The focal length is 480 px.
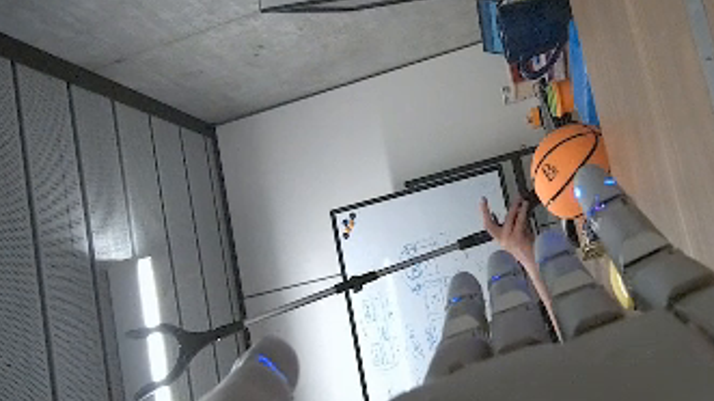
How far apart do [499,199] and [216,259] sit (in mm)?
1435

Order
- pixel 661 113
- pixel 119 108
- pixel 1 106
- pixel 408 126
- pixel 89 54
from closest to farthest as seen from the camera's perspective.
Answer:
pixel 661 113 < pixel 1 106 < pixel 89 54 < pixel 119 108 < pixel 408 126

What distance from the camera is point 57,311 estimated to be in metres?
1.681

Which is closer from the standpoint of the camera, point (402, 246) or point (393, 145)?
point (402, 246)

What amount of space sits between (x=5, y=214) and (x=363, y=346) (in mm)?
1342

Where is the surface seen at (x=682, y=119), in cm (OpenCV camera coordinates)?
(20.8, -4.7, 28.3)

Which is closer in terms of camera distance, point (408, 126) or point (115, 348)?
point (115, 348)

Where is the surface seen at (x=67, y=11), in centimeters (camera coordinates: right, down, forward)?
(-90.4, -54.7, 168.8)

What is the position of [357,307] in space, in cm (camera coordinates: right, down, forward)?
(1.2, 45.0, 217.2)

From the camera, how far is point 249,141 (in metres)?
2.712

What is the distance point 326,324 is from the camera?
8.048 ft

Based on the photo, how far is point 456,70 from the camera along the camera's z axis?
7.721 feet

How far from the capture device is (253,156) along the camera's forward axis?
2694 millimetres

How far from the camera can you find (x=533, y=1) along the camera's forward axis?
27.76 inches

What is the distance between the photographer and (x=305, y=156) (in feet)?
8.490

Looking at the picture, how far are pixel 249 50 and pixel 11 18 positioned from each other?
2.481ft

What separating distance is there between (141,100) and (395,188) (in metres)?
1.203

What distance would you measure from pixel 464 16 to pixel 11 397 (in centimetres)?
203.8

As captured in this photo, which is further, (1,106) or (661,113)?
(1,106)

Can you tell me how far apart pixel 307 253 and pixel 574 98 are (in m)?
1.962

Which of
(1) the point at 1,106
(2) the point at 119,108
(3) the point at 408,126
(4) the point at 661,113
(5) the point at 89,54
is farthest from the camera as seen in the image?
(3) the point at 408,126

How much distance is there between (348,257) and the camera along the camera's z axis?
2209mm

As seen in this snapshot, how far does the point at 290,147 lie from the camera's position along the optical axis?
2.625 metres
